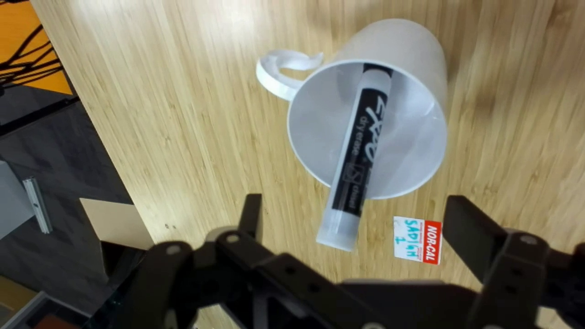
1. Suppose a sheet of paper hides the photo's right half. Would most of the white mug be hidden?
Yes.
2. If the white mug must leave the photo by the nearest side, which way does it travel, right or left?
Right.
